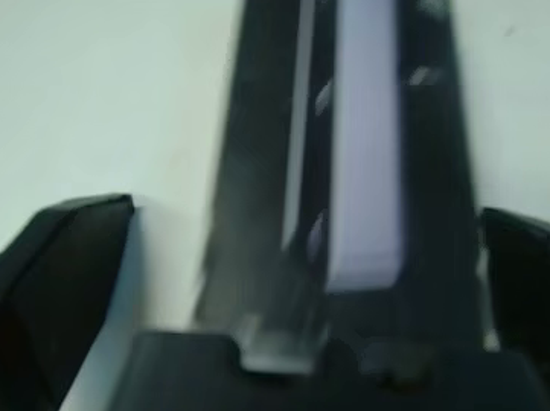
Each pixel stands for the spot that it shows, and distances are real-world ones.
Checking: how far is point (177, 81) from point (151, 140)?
About 2.2 cm

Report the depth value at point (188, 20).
About 15.1 cm

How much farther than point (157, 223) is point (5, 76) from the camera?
About 2.3 cm

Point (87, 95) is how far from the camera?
About 13.6 cm

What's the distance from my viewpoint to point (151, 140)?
About 12.8 cm

